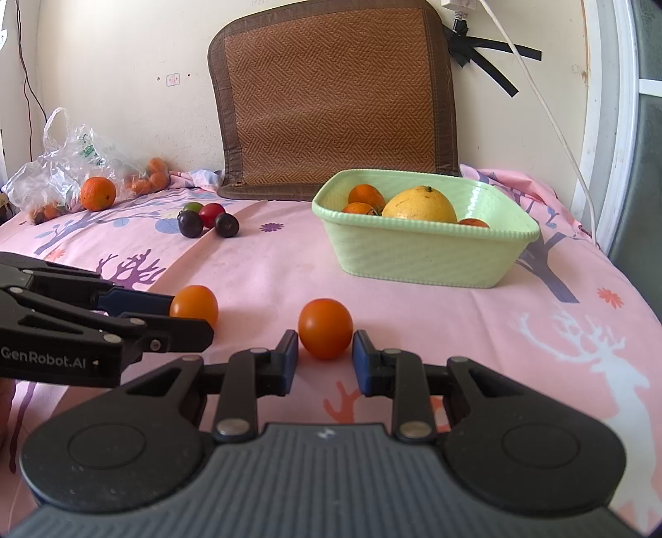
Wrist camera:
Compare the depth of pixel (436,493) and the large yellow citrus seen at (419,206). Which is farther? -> The large yellow citrus seen at (419,206).
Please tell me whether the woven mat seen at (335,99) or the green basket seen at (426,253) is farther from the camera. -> The woven mat.
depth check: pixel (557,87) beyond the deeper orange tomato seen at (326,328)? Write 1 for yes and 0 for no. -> 1
